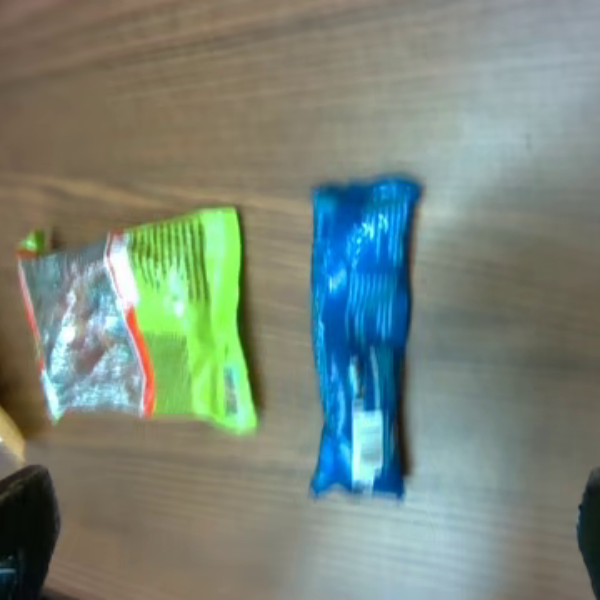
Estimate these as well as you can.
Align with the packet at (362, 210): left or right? Right.
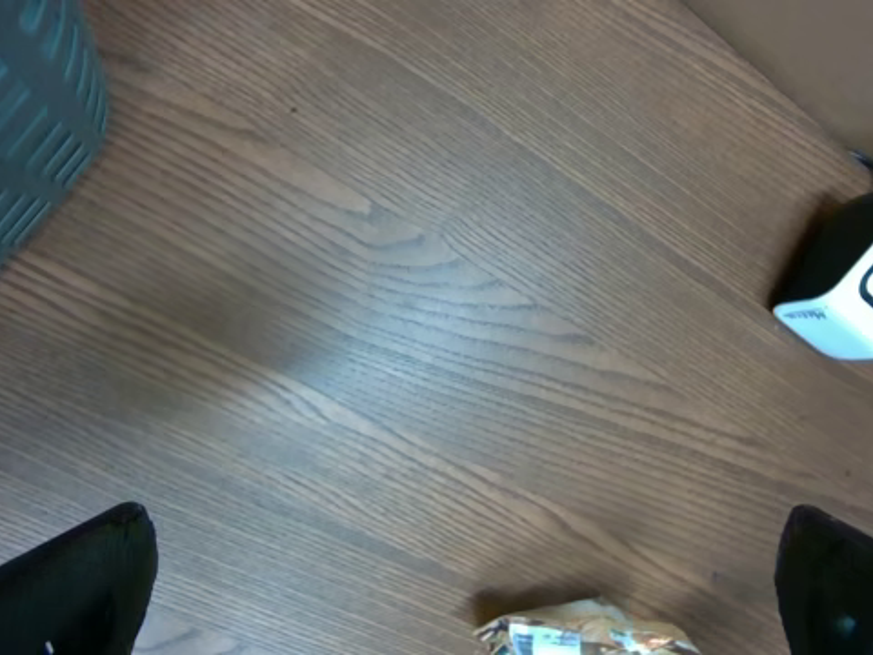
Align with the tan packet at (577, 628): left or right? Right.
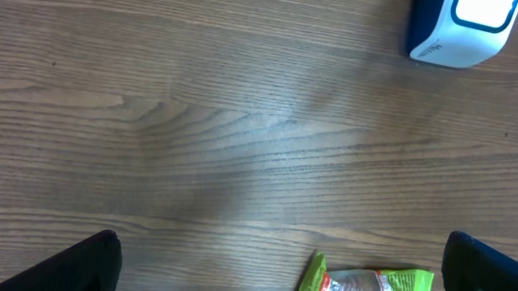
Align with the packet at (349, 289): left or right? Right.
